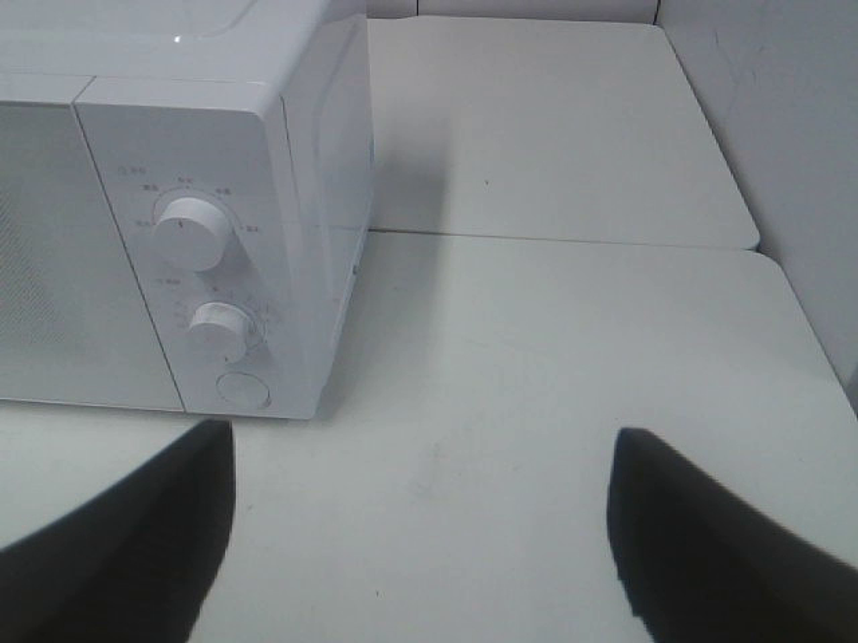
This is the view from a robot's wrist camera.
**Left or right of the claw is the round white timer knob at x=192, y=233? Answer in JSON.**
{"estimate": "left"}

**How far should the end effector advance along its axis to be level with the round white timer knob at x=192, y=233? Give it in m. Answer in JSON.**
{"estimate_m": 0.236}

